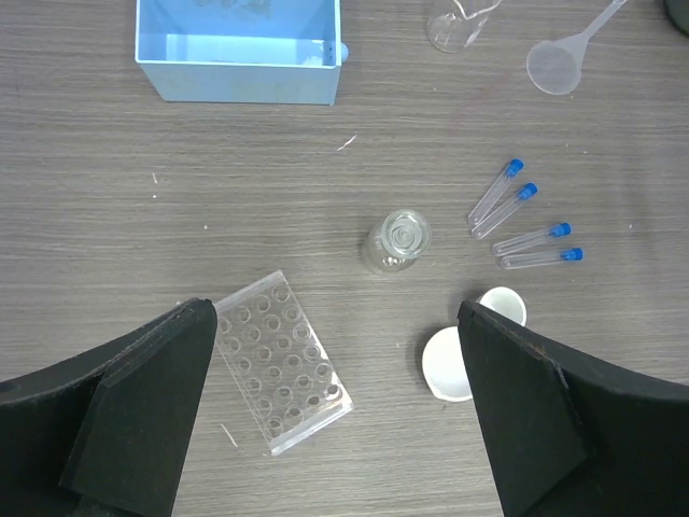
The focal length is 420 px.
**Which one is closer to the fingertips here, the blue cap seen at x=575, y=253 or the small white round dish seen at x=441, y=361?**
small white round dish

